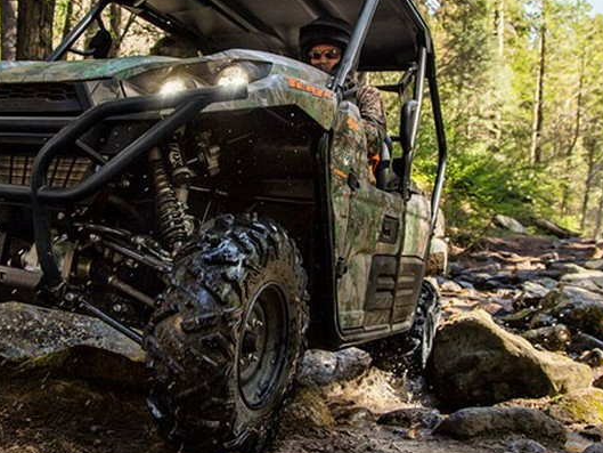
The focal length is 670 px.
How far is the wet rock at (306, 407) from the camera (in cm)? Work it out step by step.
Endpoints: (283, 422), (335, 422)
Actual span ≈ 30.5 cm
Span in the image = 335 - 283 = 52 px
Depth = focal length × actual span / span in the image = 670 × 30.5 / 52 = 393.0 cm
